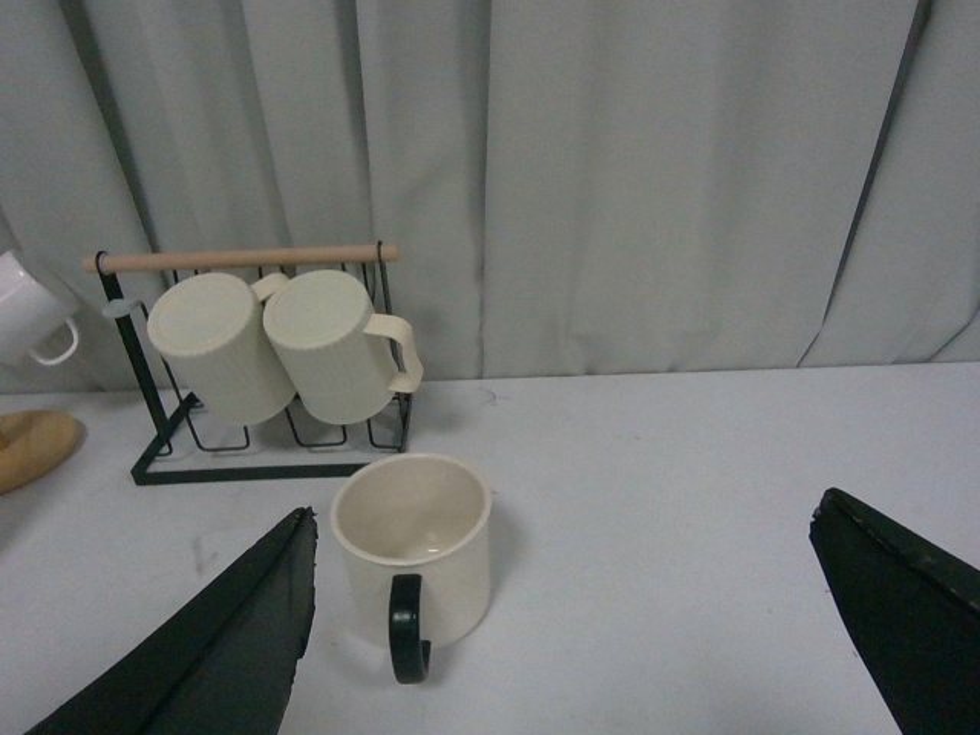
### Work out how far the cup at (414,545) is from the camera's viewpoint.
42.1 cm

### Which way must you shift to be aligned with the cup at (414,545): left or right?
Left

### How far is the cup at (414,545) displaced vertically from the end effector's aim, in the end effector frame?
Down by 24.3 cm

